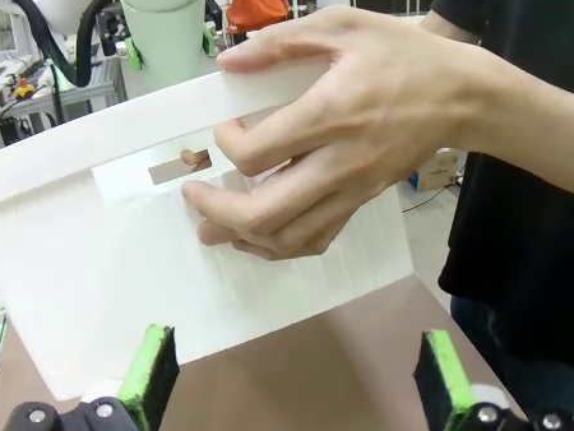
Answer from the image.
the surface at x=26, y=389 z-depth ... 49.4 centimetres
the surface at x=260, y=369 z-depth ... 52.4 centimetres
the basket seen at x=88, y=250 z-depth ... 24.3 centimetres
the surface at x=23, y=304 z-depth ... 23.8 centimetres
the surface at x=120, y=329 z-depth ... 25.9 centimetres
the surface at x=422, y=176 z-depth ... 255.6 centimetres
